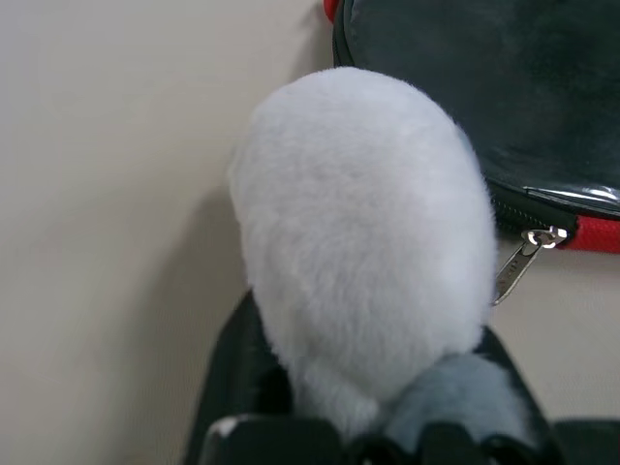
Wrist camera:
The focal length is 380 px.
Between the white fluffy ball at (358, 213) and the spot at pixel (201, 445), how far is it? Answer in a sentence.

That's roughly 4.7 cm.

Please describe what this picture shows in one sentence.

A white and grey plush object is seen at a black gripper above a pale surface, with a dark, glossy zippered case with red trim nearby.

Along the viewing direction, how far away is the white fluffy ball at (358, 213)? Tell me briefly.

Maybe 6.0 cm.

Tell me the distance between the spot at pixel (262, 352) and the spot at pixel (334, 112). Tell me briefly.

Approximately 4.4 cm.

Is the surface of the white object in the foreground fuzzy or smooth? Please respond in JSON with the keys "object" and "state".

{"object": "white object", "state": "fuzzy"}

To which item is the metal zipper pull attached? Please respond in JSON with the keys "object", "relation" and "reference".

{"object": "metal zipper pull", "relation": "attached to", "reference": "dark case with red trim"}

